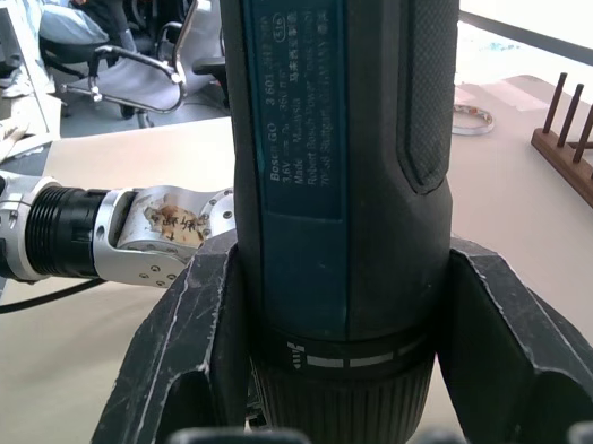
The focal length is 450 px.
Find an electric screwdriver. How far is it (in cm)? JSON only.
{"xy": [341, 12], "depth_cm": 5.7}
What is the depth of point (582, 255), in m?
0.410
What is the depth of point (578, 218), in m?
0.462
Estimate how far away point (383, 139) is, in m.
0.062
